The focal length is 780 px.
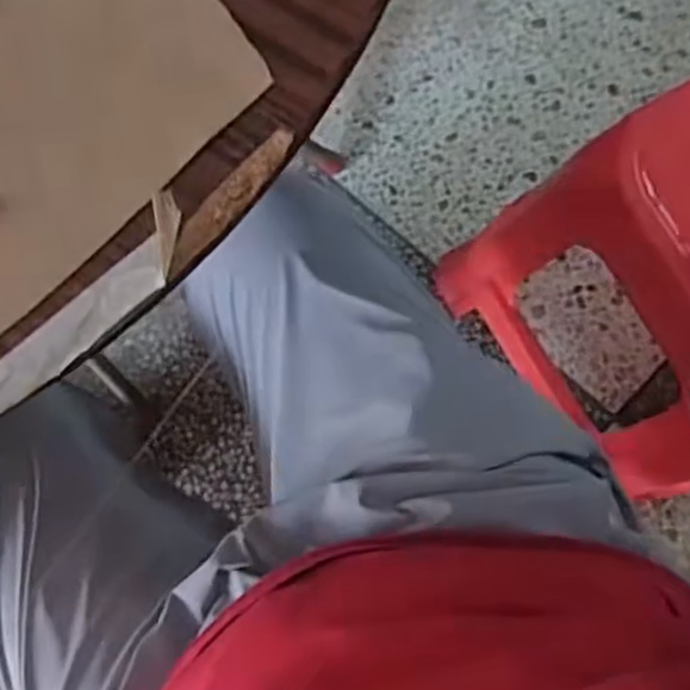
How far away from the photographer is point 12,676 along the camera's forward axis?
1.568 feet

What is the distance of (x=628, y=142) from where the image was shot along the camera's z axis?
63.1 centimetres

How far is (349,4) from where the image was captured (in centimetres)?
37.0

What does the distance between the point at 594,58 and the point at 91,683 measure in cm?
101.7

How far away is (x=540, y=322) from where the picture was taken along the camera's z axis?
1.065 m

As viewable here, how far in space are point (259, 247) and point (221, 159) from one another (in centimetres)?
18.5

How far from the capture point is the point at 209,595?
45.5 cm

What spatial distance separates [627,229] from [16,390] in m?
0.481

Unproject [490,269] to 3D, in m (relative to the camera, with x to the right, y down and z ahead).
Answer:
(0.160, -0.085, 0.911)

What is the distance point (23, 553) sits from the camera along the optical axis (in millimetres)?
500

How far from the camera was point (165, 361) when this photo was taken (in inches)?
42.92

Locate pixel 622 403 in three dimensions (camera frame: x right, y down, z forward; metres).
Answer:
(0.352, 0.076, 1.057)

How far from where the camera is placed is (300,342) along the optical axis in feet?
1.724

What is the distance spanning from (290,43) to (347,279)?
19.2 centimetres

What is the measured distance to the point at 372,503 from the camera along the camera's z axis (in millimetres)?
452

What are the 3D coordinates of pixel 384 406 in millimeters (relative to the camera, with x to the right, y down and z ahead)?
(23, 40, 505)

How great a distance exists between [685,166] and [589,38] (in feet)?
1.889

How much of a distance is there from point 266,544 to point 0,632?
0.191 m
